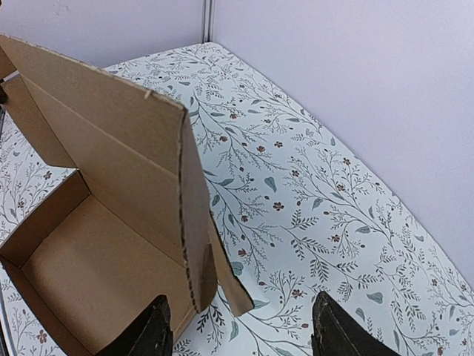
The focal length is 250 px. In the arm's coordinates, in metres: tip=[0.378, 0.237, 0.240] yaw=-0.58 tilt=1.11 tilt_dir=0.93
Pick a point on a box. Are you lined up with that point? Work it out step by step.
Box: at (124, 235)
Where the gripper would land, going straight down: (219, 335)
Offset right in the picture ≈ -0.142 m
Offset up in the picture ≈ 0.127 m
Picture right, in the arm's axes = (cos(yaw), sin(yaw)) = (cos(-0.58), sin(-0.58)) = (0.836, -0.548)
Picture up, in the arm's axes = (-sin(yaw), cos(yaw)) = (0.548, 0.836)
Move = offset right × picture right + offset up × picture up = -0.142 × (0.836, -0.548) + 0.127 × (0.548, 0.836) = (-0.049, 0.184) m
New position = tip + move = (0.378, 0.237) + (-0.049, 0.184) = (0.329, 0.421) m
Length of the move = √((-0.049)² + 0.184²) = 0.190 m
Lined up (within 0.02 m)? 0.190 ≥ 0.02, so no
